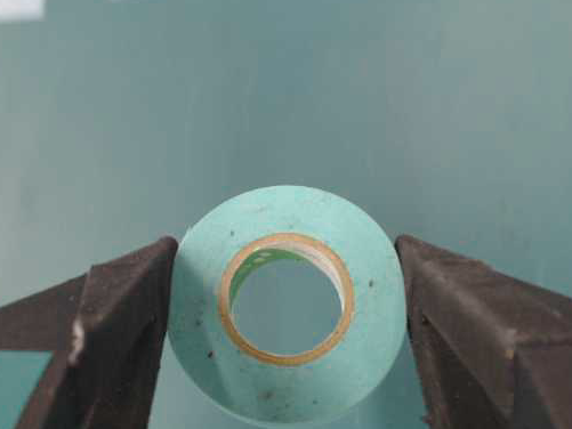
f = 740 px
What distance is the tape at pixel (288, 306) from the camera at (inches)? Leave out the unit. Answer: 9.3
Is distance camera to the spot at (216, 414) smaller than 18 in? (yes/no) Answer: yes
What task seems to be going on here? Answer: The gripper seems to be picking up or holding a roll of tape.
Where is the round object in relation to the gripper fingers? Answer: Between the two fingers
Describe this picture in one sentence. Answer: A roll of light green tape sits between two dark gripper fingers, with a plain blue-green surface behind it.
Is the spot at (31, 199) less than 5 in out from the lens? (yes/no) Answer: no
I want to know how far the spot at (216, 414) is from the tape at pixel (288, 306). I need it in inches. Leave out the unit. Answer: 1.6
